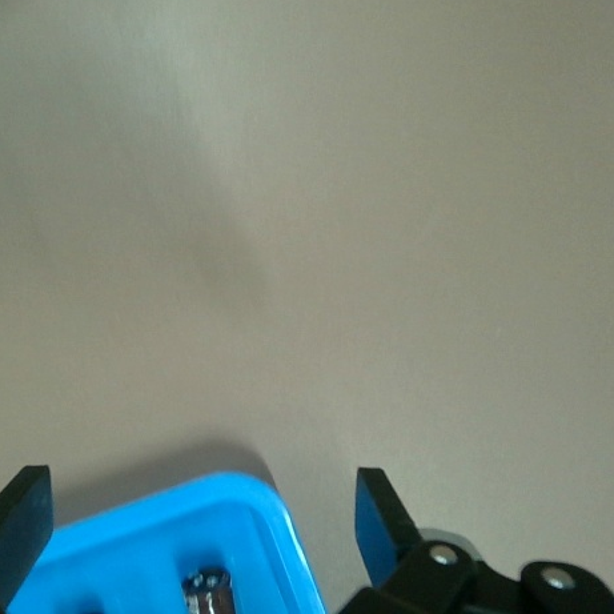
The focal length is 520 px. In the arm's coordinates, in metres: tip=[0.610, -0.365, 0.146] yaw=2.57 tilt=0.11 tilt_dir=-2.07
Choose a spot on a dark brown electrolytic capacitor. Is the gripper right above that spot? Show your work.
Dark brown electrolytic capacitor: pixel (207, 588)
Where the gripper would land: (221, 407)
Error right in the image ≈ -0.010 m
Error up in the image ≈ -0.103 m
Image right, in the arm's axes = (cos(yaw), sin(yaw)) = (cos(2.57), sin(2.57)) = (-0.841, 0.541)
Image up, in the arm's axes = (-sin(yaw), cos(yaw)) = (-0.541, -0.841)
Move = error right × image right + error up × image up = -0.010 × (-0.841, 0.541) + (-0.103) × (-0.541, -0.841) = (0.064, 0.081) m
Goal = tip + move = (0.610, -0.365) + (0.064, 0.081) = (0.674, -0.284) m
Length of the move = √(0.064² + 0.081²) = 0.103 m
Lined up (within 0.02 m)? 0.103 ≥ 0.02, so no
